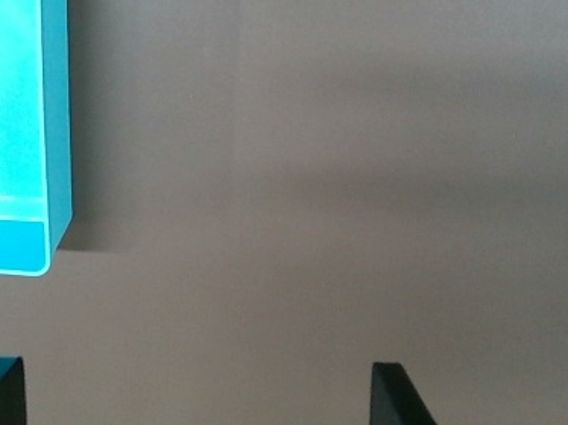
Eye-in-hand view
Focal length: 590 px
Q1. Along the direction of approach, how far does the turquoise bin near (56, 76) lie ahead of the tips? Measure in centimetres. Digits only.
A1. 36.7

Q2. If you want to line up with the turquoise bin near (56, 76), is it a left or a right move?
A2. left

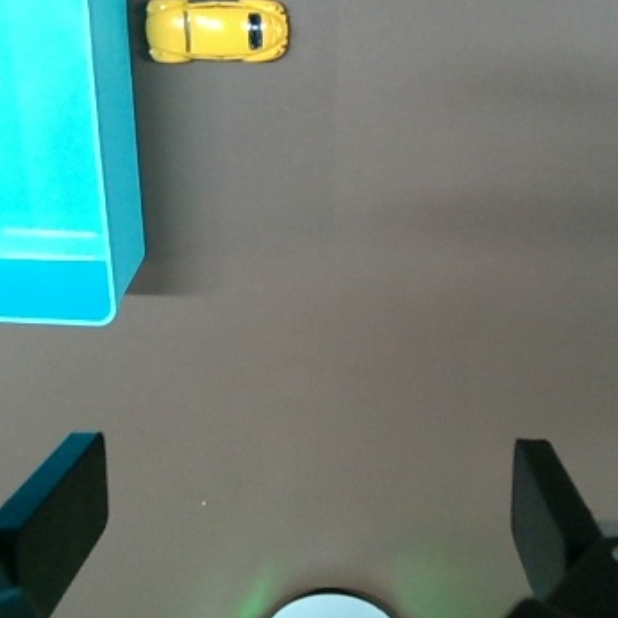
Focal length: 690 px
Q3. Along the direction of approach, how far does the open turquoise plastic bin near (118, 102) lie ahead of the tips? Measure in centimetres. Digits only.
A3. 35.2

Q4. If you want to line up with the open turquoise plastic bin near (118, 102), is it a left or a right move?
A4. left

